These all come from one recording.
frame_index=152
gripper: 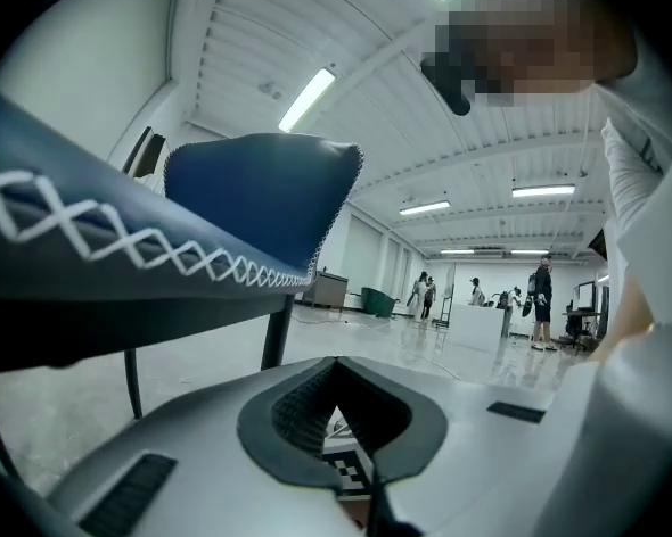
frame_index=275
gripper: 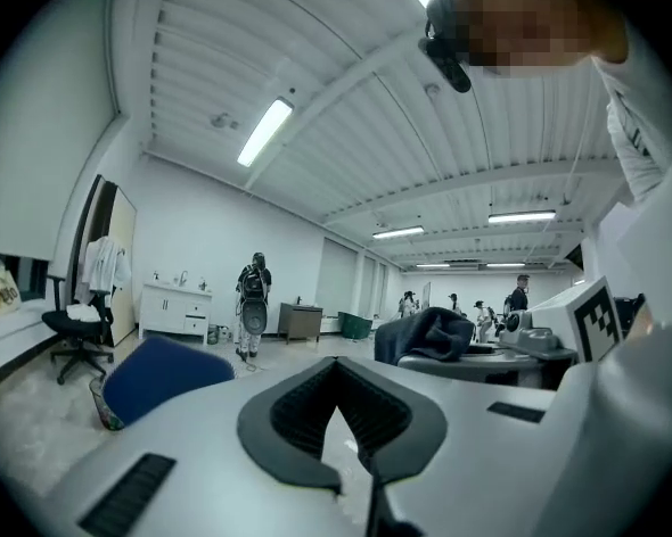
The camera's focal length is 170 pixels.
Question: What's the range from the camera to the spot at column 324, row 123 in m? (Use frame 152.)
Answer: 2.30 meters.

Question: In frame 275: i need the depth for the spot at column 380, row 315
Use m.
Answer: 5.21 meters.

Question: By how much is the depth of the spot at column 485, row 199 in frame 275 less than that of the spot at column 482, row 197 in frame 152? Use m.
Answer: 0.59 meters.

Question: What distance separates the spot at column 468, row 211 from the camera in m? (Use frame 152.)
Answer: 3.58 meters.

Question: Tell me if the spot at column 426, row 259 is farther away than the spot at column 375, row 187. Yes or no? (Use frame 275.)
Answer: Yes.

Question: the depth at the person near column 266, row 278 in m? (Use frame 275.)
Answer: 2.43 meters.

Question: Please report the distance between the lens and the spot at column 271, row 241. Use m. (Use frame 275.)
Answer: 3.46 meters.

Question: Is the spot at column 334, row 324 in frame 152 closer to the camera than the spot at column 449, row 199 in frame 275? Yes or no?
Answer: Yes.

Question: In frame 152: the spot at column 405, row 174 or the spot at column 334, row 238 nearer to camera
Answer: The spot at column 405, row 174.

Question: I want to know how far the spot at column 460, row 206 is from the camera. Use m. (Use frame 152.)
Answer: 3.53 meters.

